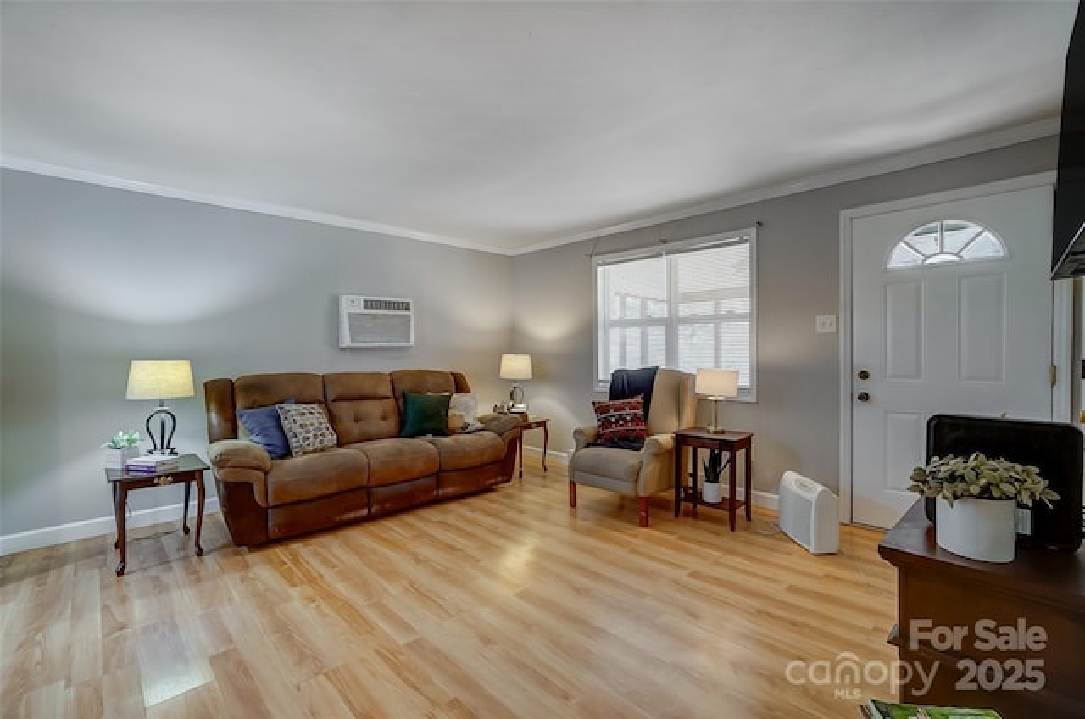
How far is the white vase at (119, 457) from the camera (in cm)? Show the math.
Edges: (102, 454), (140, 454)
True size: about 22.2 cm
Size in the image = 140 - 102 = 38 px
Focal length: about 480 px
Distance from the camera = focal length * true size / size in the image = 480 * 22.2 / 38 = 280.4 cm
